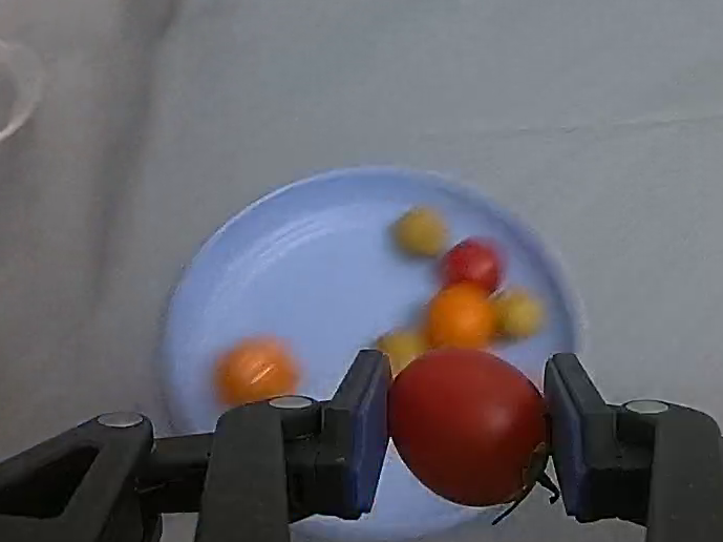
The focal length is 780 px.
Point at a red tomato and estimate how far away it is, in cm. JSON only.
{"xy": [468, 424], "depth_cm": 12.9}
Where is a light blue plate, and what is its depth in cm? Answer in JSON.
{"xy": [304, 268], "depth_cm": 39.0}
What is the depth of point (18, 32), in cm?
32.5
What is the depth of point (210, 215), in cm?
40.9
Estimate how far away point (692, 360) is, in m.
0.381
